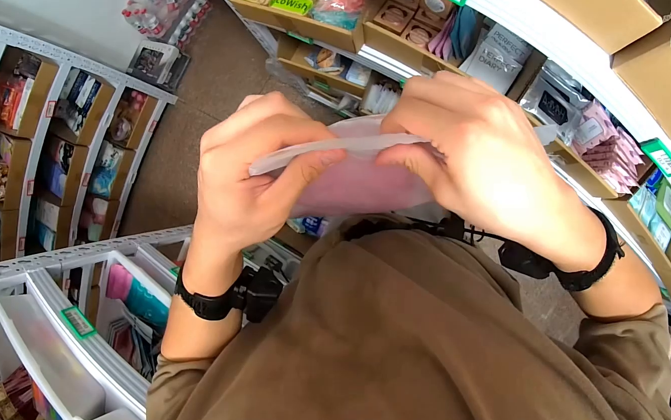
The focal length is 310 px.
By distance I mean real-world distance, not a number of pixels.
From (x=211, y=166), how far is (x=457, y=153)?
0.462 feet

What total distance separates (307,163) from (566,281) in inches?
8.86

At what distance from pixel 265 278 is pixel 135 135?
5.242ft

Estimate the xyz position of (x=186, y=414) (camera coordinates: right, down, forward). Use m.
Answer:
(-0.127, 0.167, 0.195)

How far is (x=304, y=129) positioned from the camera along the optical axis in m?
0.184

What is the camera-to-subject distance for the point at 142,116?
140.4 cm

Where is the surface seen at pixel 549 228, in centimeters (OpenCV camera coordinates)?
(13.7, 1.0, 16.4)

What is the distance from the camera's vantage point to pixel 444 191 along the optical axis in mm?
191

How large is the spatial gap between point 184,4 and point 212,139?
182.5cm

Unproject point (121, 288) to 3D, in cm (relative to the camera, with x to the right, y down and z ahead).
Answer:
(-51.8, 17.8, 59.6)

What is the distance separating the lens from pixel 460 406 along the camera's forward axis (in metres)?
0.151

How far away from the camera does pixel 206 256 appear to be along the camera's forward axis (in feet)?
0.752

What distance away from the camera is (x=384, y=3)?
50.9 cm

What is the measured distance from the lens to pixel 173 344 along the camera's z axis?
0.297m

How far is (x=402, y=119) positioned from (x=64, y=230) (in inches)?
68.15

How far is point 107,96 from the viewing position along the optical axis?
1.062 metres

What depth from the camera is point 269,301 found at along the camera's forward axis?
277 mm
